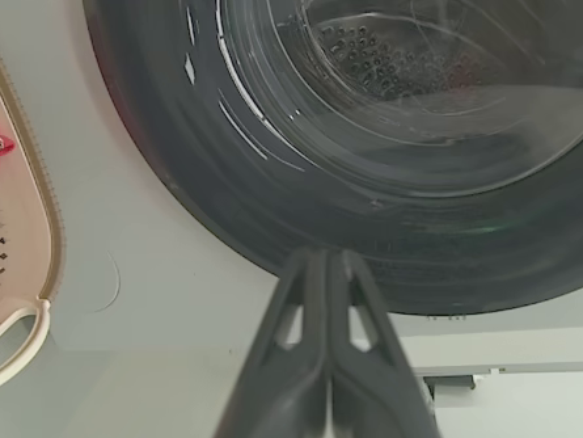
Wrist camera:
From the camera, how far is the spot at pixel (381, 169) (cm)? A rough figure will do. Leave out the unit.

48

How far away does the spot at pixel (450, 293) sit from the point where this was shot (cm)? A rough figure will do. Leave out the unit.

47

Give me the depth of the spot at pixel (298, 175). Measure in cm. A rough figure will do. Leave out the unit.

48

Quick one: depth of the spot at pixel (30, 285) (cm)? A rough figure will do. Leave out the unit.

43

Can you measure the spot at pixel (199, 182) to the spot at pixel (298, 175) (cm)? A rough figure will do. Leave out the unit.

7

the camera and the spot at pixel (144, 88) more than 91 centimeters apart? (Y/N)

N

